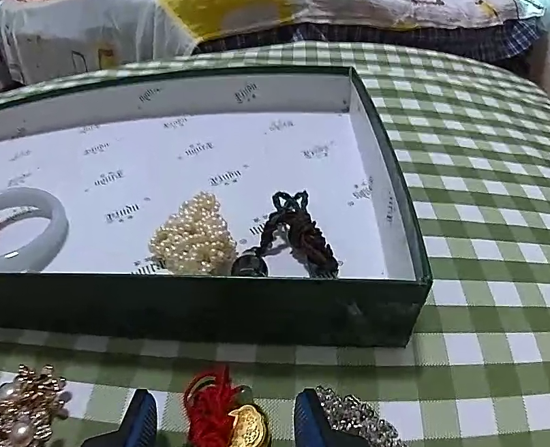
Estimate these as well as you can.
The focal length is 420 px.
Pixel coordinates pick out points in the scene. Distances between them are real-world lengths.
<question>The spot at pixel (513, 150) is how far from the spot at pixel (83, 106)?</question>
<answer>32.8 centimetres</answer>
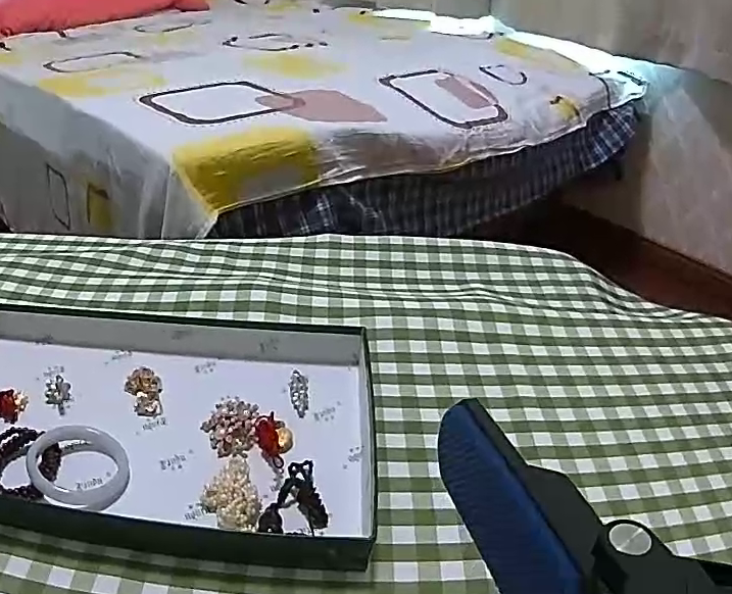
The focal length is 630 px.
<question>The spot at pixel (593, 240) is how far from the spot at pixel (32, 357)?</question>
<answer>173.7 centimetres</answer>
